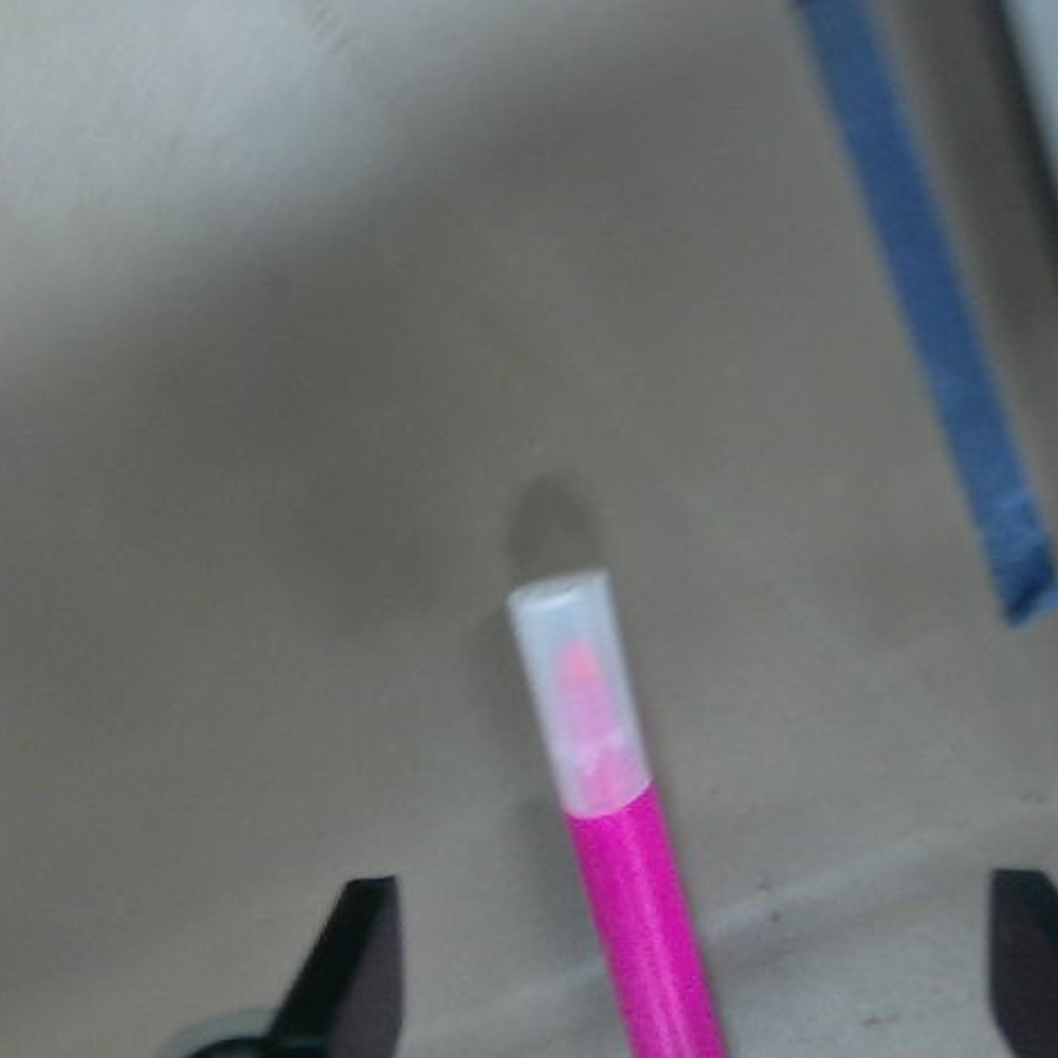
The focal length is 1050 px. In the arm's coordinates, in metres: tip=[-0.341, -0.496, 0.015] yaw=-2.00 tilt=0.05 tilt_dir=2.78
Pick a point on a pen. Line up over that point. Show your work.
Pen: at (614, 841)
Going straight down, the gripper lands at: (680, 841)
Offset right in the picture ≈ -0.012 m
Offset up in the picture ≈ 0.004 m
Picture right, in the arm's axes = (cos(yaw), sin(yaw)) = (cos(-2.00), sin(-2.00)) = (-0.416, -0.909)
Picture up, in the arm's axes = (-sin(yaw), cos(yaw)) = (0.909, -0.416)
Move = offset right * picture right + offset up * picture up = -0.012 * (-0.416, -0.909) + 0.004 * (0.909, -0.416) = (0.009, 0.009) m
Goal = tip + move = (-0.341, -0.496) + (0.009, 0.009) = (-0.332, -0.487) m
Length of the move = sqrt(0.009^2 + 0.009^2) = 0.013 m
Already lined up (within 0.02 m)? 0.013 < 0.02, so yes
